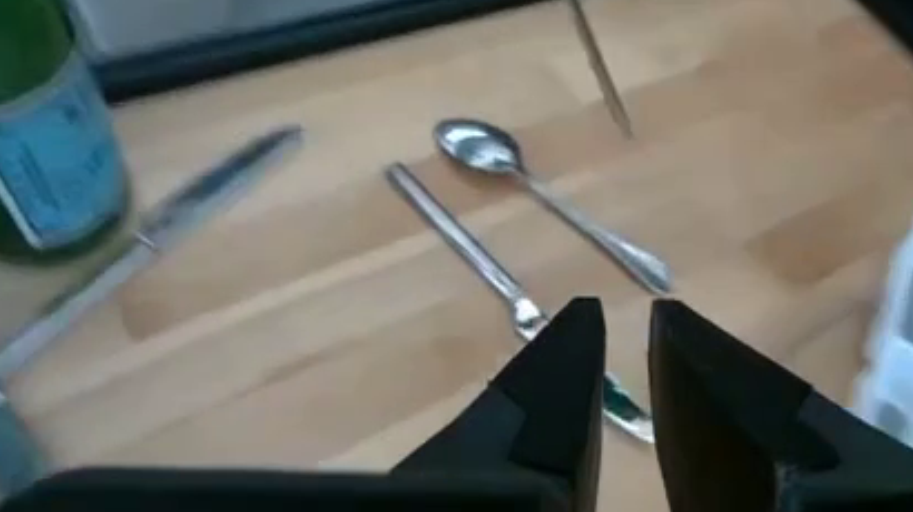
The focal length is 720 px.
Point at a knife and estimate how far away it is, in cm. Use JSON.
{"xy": [203, 199], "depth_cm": 39.8}
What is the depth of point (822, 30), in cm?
64.7
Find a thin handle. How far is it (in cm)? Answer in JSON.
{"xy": [459, 239], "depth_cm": 42.6}
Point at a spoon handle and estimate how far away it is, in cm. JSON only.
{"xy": [649, 270], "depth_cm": 45.0}
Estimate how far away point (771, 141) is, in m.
0.55
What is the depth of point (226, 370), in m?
0.35
